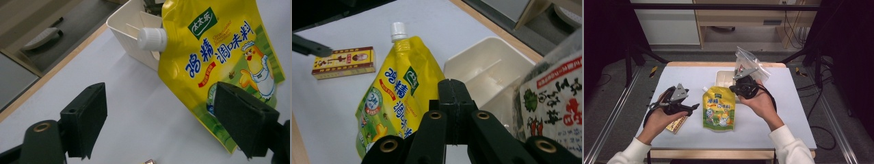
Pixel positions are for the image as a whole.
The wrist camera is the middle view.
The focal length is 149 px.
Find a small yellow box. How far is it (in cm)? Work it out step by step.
Position in the image: (343, 62)
Edges: (312, 67), (374, 58)
Size in pixels = sqrt((374 - 312)^2 + (67 - 58)^2) = 63 px
Real size ≈ 12.4 cm
Depth = focal length * real size / size in pixels = 149 * 12.4 / 63 = 29.3 cm
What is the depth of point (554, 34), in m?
1.384
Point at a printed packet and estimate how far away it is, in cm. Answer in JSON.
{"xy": [554, 103], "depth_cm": 16.7}
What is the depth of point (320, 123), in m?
0.267
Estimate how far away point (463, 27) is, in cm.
43.1
